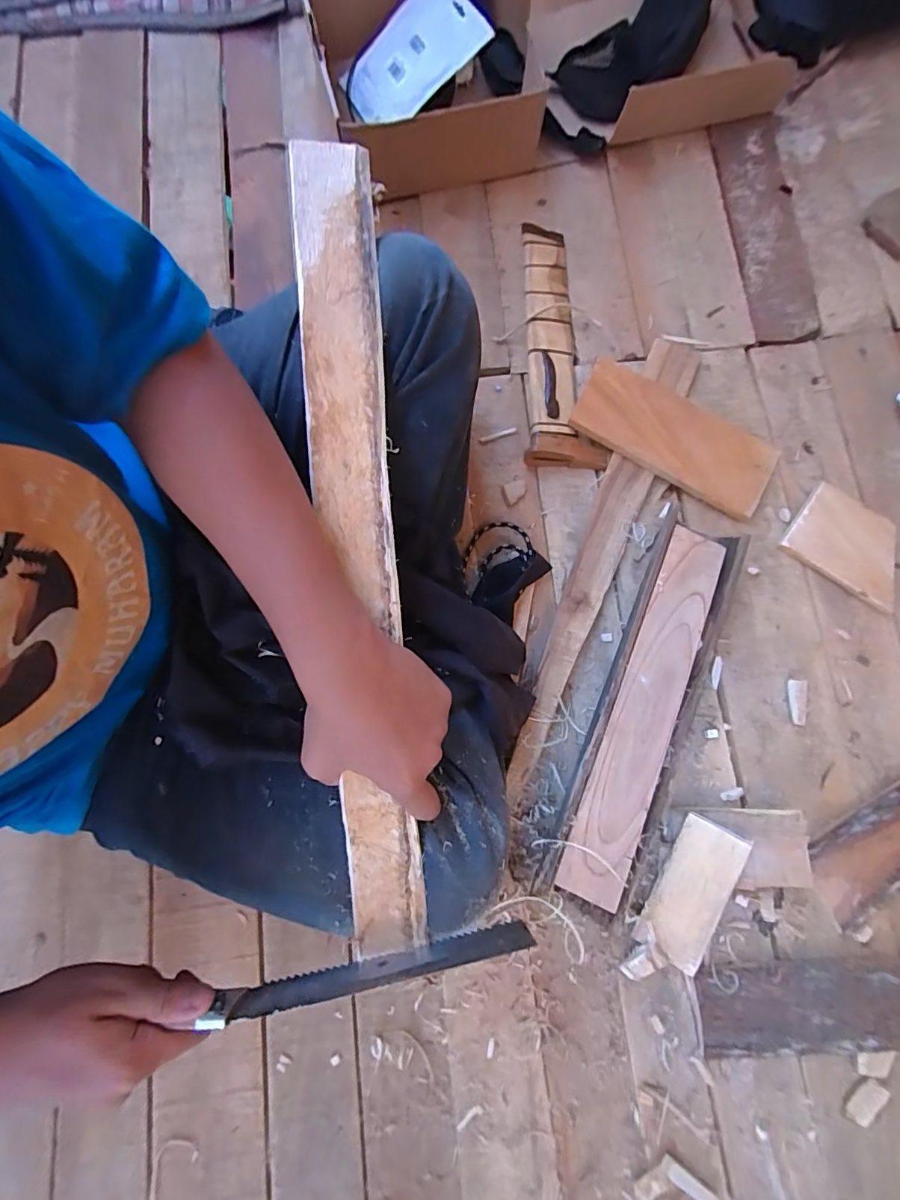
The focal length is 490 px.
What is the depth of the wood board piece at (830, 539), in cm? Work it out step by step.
Opposite edges: (781, 539), (893, 609)
Physical span ≈ 15.2 cm
Apparent span = sqrt((893 - 781)^2 + (609 - 539)^2) = 132 px
Distance = focal length * physical span / apparent span = 490 * 15.2 / 132 = 56.4 cm
